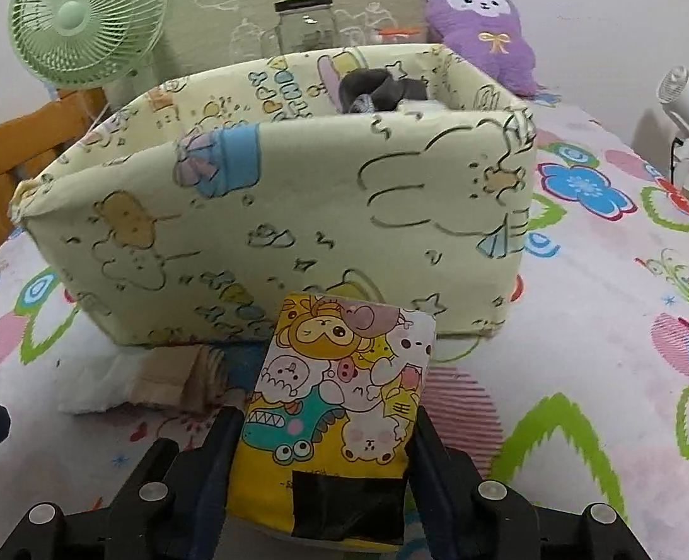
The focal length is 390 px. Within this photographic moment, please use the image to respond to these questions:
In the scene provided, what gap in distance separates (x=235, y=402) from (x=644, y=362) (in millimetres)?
186

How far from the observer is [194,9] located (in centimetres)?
47.1

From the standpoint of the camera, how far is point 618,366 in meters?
0.14

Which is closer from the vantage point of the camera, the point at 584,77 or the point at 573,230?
the point at 573,230

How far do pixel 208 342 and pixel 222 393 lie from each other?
2.8 cm

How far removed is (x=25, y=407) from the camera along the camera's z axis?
0.504ft

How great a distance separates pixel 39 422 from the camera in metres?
0.15

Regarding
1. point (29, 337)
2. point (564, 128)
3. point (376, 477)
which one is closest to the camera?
point (376, 477)

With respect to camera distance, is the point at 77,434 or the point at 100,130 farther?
the point at 100,130

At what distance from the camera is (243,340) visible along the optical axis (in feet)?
0.54

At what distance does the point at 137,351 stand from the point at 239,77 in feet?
0.58

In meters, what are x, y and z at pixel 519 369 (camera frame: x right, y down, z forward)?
(0.073, 0.035, 0.146)

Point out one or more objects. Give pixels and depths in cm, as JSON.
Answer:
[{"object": "flowered sheet", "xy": [609, 391], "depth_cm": 13.1}, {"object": "fabric bin", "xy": [287, 214], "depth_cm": 11.9}, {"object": "yellow cartoon pack", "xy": [335, 410], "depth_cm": 10.0}]

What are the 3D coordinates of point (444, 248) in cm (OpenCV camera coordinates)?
(3.4, -1.1, 12.8)

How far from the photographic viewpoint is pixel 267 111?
23.1cm

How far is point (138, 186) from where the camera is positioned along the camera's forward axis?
0.11 metres

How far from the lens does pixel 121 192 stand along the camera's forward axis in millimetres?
108

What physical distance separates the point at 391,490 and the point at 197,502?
48 mm
